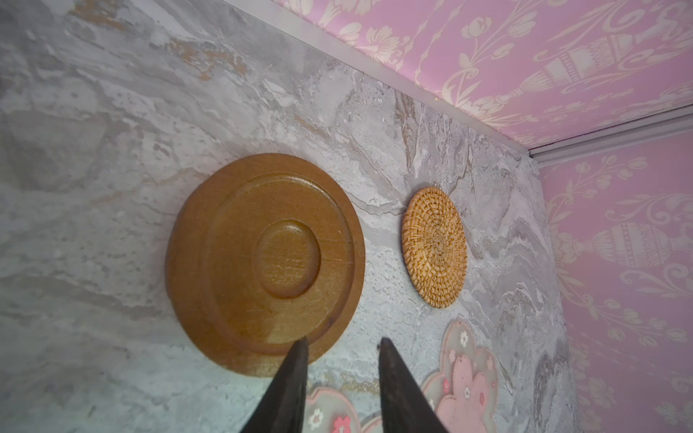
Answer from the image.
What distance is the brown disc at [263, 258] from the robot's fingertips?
approx 5.9 cm
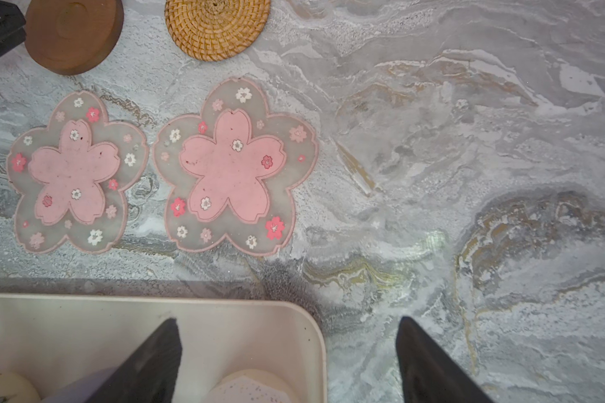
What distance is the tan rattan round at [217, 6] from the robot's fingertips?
approx 28.4 cm
